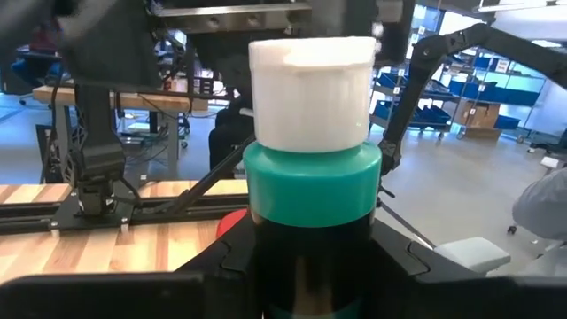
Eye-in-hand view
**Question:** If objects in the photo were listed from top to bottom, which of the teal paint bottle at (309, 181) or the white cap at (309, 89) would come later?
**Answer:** The teal paint bottle

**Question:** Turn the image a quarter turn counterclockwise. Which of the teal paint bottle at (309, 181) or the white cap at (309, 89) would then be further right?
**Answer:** The teal paint bottle

